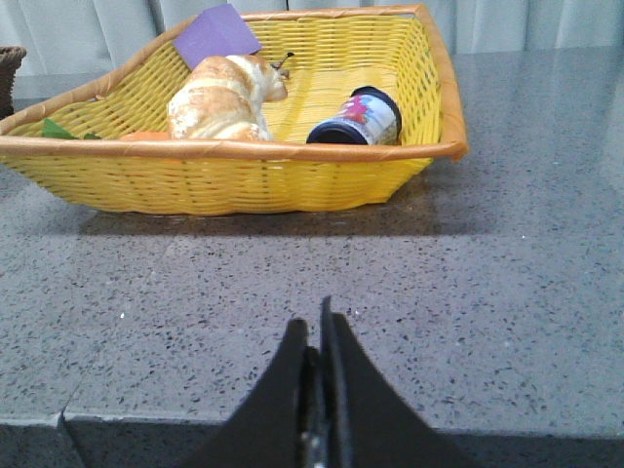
Input: From the camera's point of view, is the yellow basket located at x=245, y=175 more than 200 millimeters away?
Output: Yes.
Input: Work out how far the dark jar located at x=356, y=117 is from the camera's viewpoint.
Output: Looks like 312 millimeters.
Input: Depth estimate for pixel x=266, y=161, please.
Output: Estimated at 259 millimeters.
Input: Tell me the distance between the dark jar located at x=356, y=117 and the yellow basket located at x=245, y=175.
Output: Close to 88 millimeters.
Input: So how far away from us is pixel x=290, y=195 in this picture?
Output: Around 288 millimeters.
